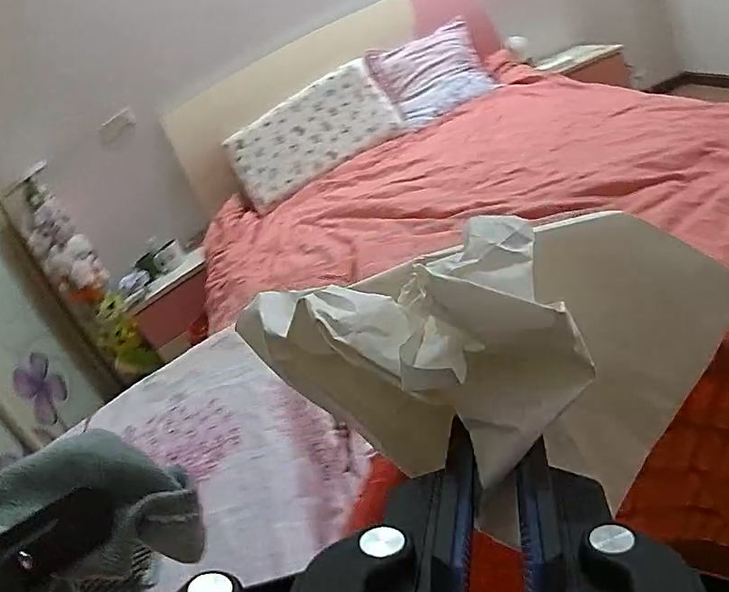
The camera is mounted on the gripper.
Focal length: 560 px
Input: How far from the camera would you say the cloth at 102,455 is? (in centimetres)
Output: 15.8
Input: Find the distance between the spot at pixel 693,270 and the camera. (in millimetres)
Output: 120
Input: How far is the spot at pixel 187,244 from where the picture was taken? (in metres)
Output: 2.410
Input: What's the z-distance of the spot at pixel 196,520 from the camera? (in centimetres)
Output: 16.7
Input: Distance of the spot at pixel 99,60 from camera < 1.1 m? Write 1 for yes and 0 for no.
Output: 0
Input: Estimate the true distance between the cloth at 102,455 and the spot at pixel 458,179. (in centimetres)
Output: 140.2
